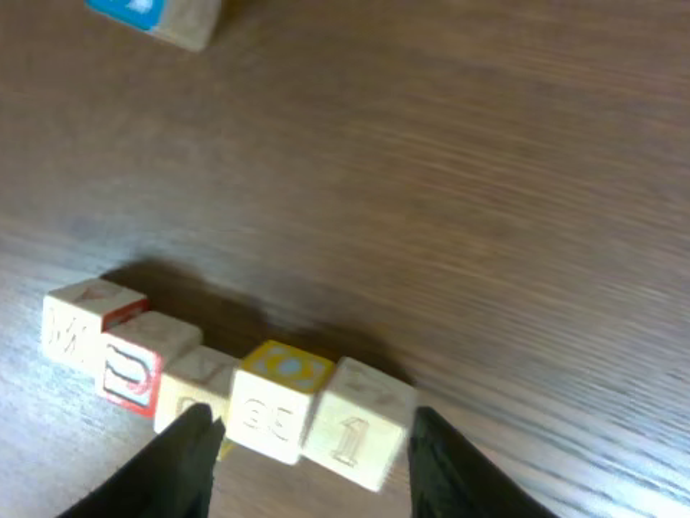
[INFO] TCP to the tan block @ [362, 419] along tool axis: 4.8 centimetres
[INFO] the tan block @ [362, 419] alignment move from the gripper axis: 1.8 centimetres right, 4.3 centimetres down
